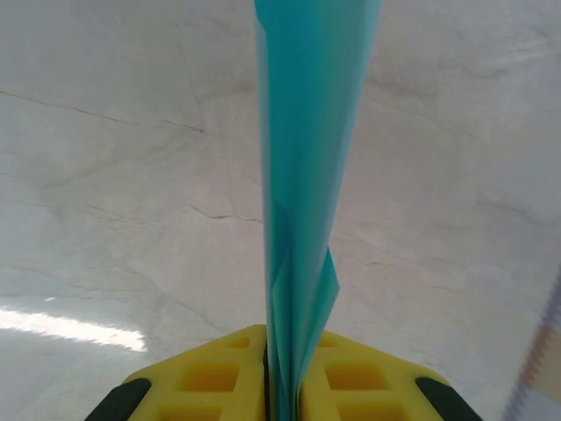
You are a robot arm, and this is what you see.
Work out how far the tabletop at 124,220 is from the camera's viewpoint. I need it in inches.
7.6 inches.
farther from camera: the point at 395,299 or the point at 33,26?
The point at 395,299.
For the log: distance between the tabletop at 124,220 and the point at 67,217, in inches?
1.1 inches.
